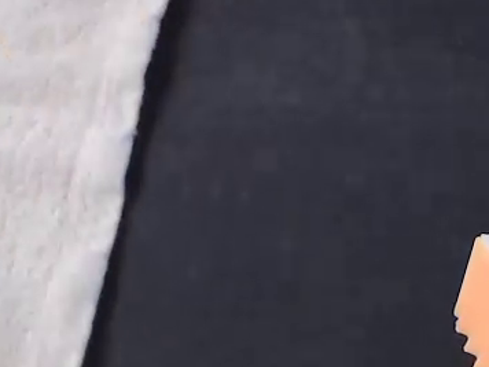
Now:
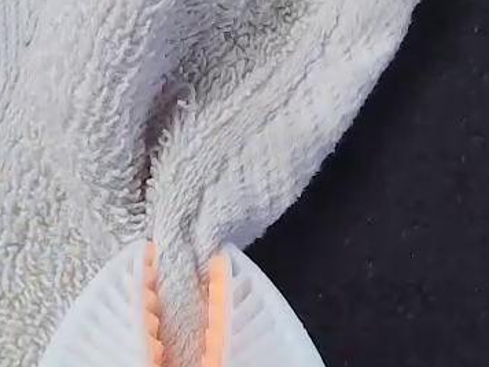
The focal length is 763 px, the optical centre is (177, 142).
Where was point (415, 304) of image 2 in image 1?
[204, 27]
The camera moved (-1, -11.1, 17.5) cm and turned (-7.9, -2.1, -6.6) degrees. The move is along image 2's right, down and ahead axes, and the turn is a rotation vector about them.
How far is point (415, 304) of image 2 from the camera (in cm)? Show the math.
In image 1: (204, 27)
Lens distortion: too large to triangulate
Depth ≈ 11.6 cm
